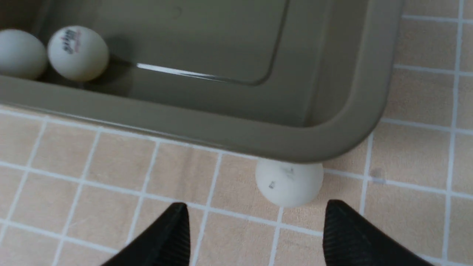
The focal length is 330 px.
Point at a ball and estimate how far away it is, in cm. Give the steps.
Position in the image: (78, 48)
Edge pixels: (78, 26), (78, 81)
Size in the image = 81 - 26 = 55 px
Physical size ≈ 3.7 cm
Depth = focal length * physical size / size in the image = 330 * 3.7 / 55 = 22.2 cm
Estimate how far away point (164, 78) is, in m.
0.25
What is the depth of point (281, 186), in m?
0.20
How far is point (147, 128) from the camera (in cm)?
14.2
